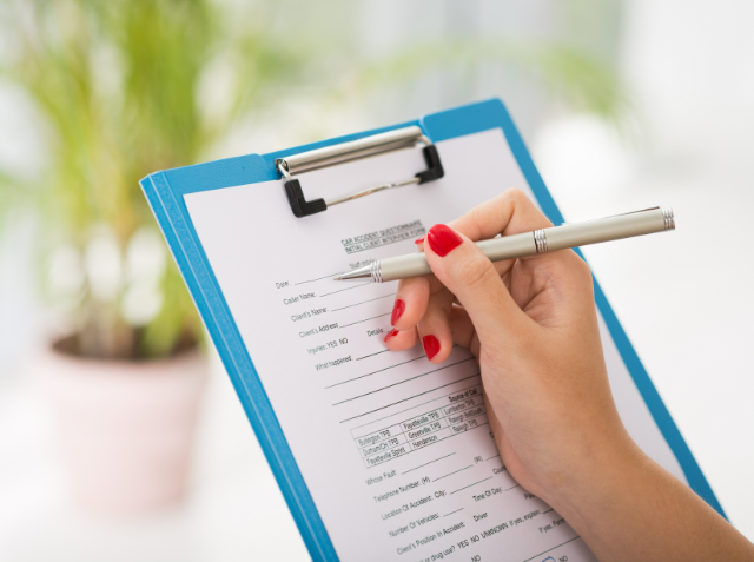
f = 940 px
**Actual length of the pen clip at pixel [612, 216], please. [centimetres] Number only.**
4.6

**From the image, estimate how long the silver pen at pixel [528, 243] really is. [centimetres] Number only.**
15.6

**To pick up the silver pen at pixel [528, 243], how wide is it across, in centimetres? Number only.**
1.0

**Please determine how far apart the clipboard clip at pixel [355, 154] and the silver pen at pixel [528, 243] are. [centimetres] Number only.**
9.5

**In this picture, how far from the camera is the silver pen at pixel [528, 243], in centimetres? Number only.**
43.1

